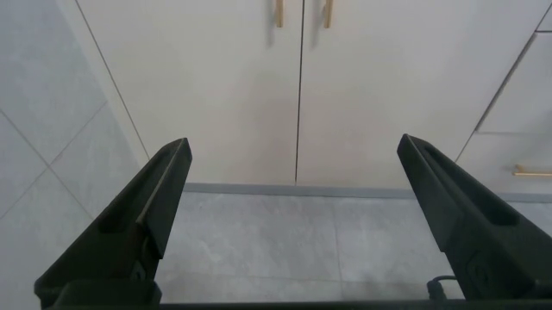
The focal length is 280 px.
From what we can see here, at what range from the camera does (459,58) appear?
21.70 inches

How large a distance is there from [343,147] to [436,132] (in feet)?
0.747

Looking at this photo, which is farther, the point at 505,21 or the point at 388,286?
the point at 388,286

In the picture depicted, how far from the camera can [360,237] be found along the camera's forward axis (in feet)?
2.866

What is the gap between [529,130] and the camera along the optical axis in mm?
678

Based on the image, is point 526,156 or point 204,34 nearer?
point 204,34

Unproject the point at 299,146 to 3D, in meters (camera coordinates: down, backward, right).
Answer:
(-0.029, -0.744, 0.061)

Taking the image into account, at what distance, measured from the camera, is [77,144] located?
54.5 centimetres

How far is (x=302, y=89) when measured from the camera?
0.617m

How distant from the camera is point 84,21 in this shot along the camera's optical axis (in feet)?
1.699

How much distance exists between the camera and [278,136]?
0.718 metres

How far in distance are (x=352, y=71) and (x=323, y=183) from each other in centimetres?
38.2

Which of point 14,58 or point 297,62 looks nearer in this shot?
point 14,58

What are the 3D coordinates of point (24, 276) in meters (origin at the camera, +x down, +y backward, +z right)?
(0.190, -0.436, -0.401)

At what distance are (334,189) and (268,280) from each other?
0.360m

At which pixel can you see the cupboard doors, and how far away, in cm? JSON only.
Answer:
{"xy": [305, 86], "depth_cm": 60.9}

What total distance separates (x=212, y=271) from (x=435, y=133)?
27.89 inches

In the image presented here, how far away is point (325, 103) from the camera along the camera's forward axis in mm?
641
